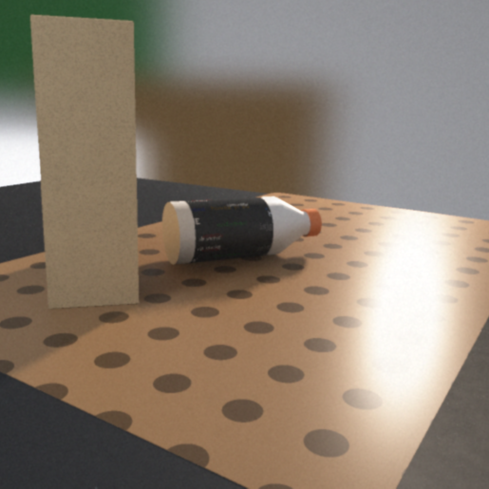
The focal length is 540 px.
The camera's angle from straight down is 75°.
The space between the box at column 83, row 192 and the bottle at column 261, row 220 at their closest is 3.1cm.
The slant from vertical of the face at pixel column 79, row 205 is 0°.
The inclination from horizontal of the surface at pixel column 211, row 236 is 87°.
